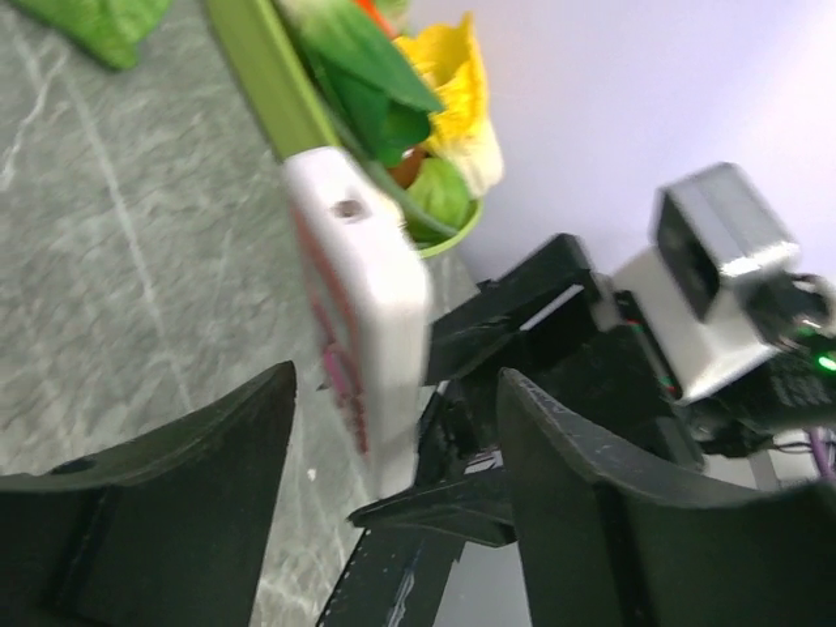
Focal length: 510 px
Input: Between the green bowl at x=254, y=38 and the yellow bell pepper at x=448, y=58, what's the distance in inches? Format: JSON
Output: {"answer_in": 7.6}
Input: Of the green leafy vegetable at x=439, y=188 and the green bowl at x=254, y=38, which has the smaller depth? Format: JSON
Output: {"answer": "green bowl"}
